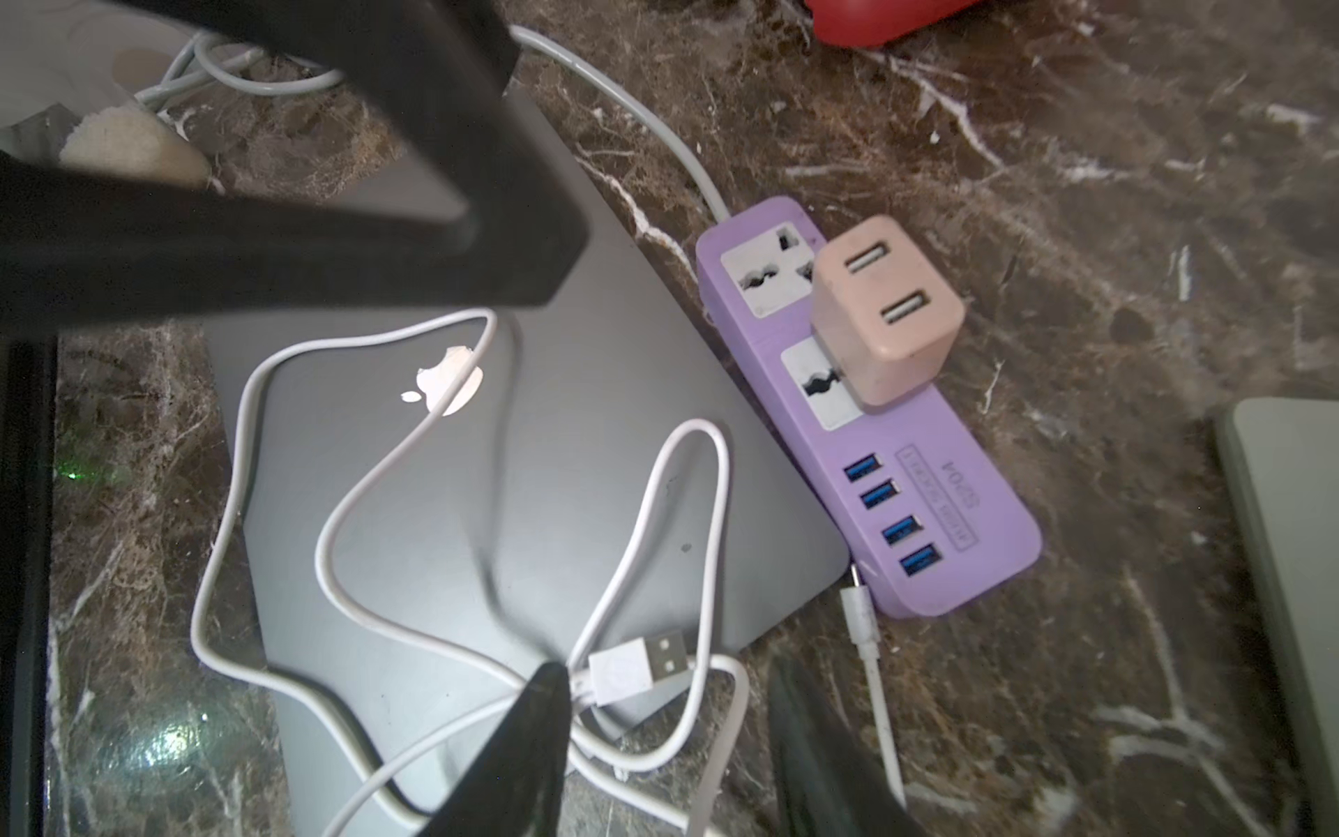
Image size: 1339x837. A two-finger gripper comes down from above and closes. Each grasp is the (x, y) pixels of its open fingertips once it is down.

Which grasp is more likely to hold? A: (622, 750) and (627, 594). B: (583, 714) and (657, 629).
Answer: A

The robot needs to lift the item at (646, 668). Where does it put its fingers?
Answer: [[613, 610], [637, 735]]

